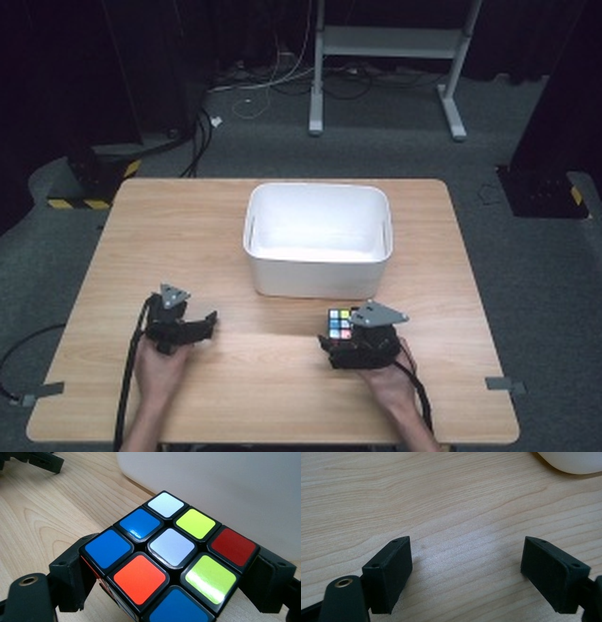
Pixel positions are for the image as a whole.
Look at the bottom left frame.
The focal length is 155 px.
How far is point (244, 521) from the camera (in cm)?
12.3
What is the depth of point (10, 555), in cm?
15.3
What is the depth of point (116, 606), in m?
0.125
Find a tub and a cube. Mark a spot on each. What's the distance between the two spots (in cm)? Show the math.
Tub: at (219, 491), depth ≈ 12.1 cm
Cube: at (170, 558), depth ≈ 6.9 cm
Gap across the image ≈ 6.5 cm
Depth gap = 12.1 − 6.9 = 5.2 cm
Total distance = √(gap across the image² + depth gap²) = √(6.5² + 5.2²) = 8.3 cm
